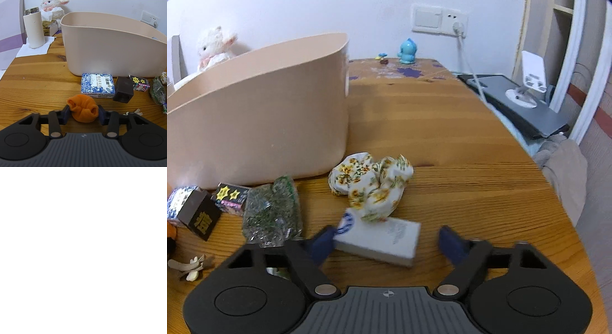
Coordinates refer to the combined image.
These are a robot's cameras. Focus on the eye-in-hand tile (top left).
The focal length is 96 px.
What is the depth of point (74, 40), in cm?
14.0
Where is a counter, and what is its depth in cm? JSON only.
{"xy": [32, 87], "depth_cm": 19.6}
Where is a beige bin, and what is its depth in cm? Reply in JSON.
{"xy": [116, 47], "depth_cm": 14.5}
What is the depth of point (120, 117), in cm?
9.5
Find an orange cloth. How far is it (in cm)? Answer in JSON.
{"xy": [83, 108], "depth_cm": 13.9}
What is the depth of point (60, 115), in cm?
10.8
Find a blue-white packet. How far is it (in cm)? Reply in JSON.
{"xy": [97, 85], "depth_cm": 17.9}
